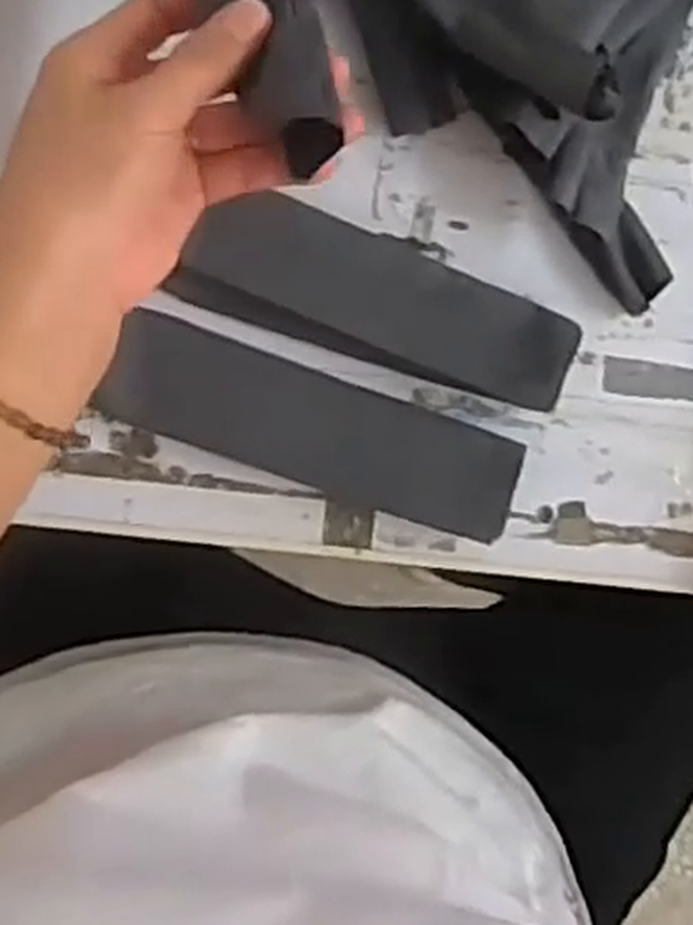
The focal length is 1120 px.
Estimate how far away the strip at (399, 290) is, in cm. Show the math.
Edge pixels: (191, 235), (574, 361)
True size ≈ 17.8 cm
Apparent size = √((574 - 191)² + (361 - 235)²) = 403 px
Depth = focal length · true size / apparent size = 1120 · 17.8 / 403 = 49.5 cm
